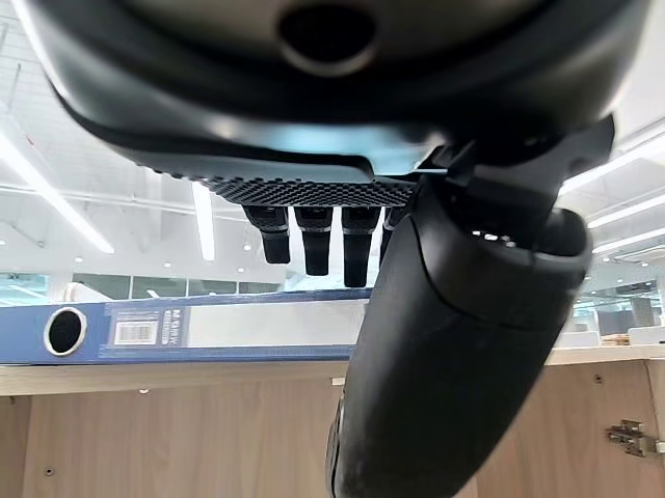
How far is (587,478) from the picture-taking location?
42.5 cm

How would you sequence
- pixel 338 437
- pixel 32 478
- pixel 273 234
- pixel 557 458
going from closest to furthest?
pixel 338 437, pixel 273 234, pixel 32 478, pixel 557 458

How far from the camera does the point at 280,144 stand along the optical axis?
58 millimetres

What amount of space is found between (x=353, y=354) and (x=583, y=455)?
0.53 metres

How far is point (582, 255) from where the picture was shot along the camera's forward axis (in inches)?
2.11

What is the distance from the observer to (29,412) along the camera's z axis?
0.35m

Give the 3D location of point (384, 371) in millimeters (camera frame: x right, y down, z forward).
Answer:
(8, 23, 67)

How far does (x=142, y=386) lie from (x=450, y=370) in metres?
0.19

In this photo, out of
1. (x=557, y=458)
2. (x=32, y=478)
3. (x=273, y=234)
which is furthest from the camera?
(x=557, y=458)

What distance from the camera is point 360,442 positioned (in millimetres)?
74

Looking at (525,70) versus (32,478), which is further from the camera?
(32,478)

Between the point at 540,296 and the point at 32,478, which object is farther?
the point at 32,478

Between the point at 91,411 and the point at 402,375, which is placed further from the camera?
the point at 91,411

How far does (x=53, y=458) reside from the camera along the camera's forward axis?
13.69 inches

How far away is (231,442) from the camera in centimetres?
40.5

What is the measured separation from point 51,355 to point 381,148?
230mm

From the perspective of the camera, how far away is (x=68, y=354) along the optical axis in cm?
18.1

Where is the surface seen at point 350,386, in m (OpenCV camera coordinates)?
(0.001, 0.032, 0.080)

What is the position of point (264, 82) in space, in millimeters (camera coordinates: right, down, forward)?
(-13, -28, 49)

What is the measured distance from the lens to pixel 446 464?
0.07 m

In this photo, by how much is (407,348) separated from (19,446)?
496 millimetres

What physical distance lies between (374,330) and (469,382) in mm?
22
